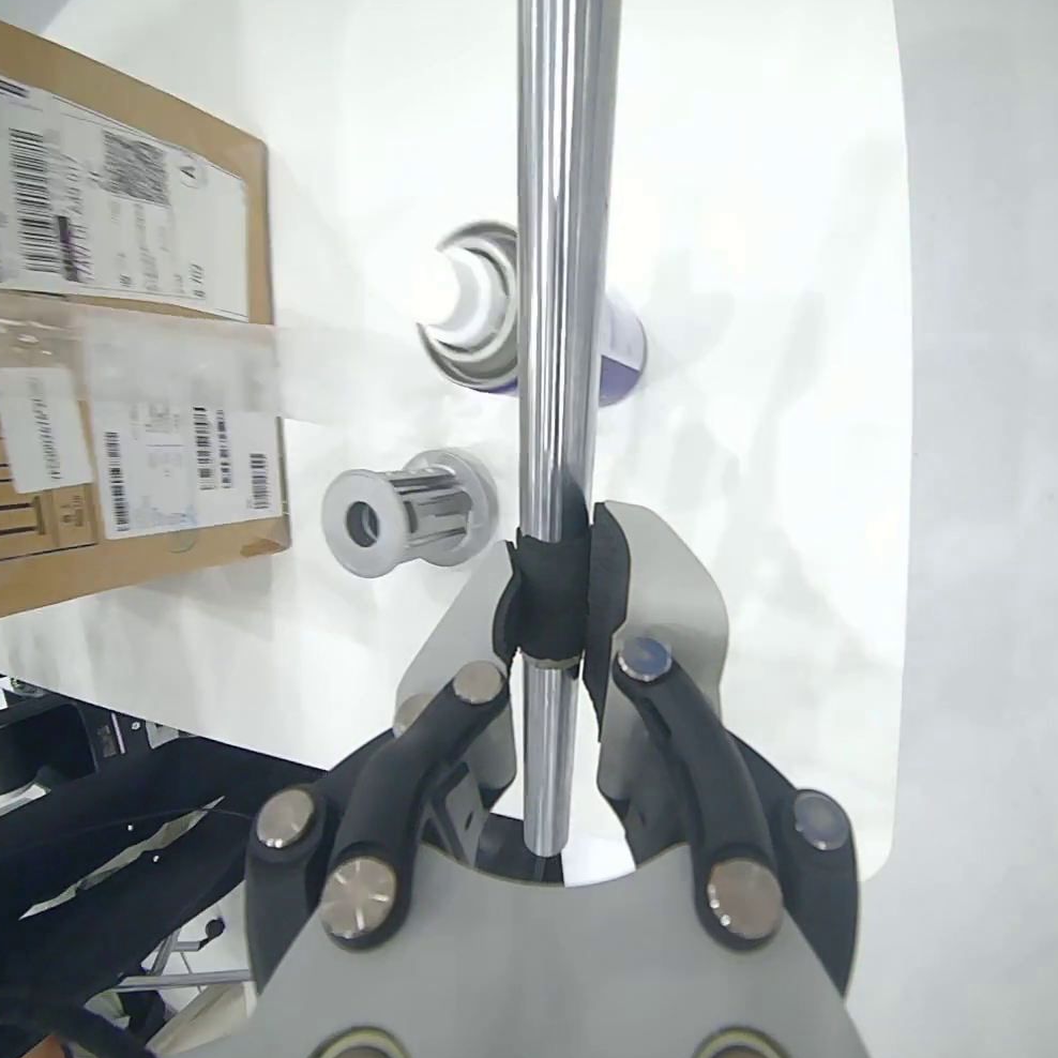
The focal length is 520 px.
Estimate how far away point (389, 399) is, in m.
0.275
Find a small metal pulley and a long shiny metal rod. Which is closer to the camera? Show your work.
Small metal pulley: at (407, 507), depth: about 21.4 cm
Long shiny metal rod: at (559, 224), depth: about 8.1 cm
Depths: 8.1 < 21.4
Answer: long shiny metal rod
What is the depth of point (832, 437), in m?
0.196
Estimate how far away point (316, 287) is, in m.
0.282
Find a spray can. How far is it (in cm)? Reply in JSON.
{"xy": [480, 310], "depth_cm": 12.7}
